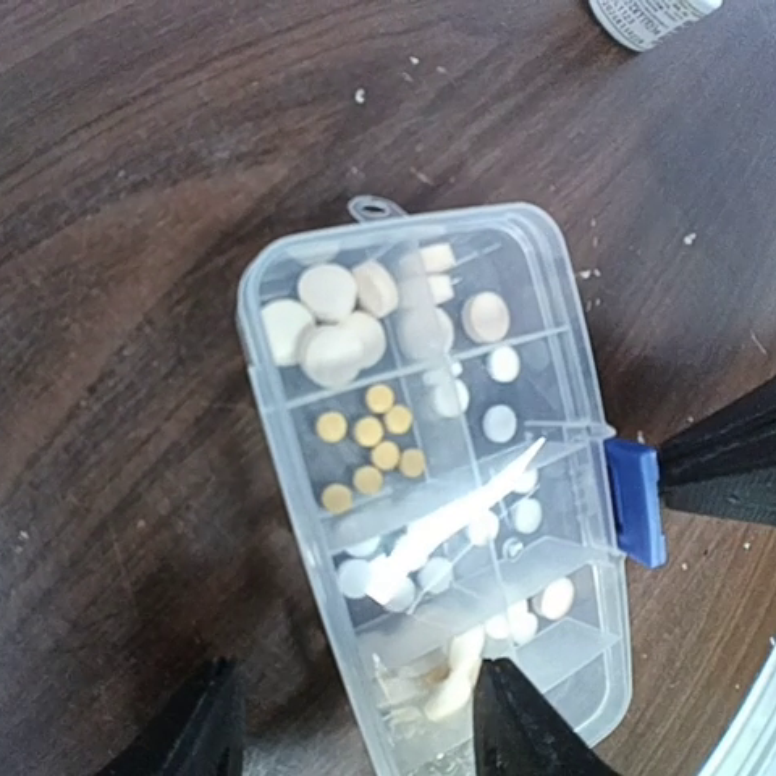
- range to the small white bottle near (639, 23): 14 cm
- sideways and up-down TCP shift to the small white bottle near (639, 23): right: 10 cm, up: 15 cm
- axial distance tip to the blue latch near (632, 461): 3 cm
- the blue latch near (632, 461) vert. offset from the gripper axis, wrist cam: up: 3 cm
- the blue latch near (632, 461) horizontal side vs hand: right
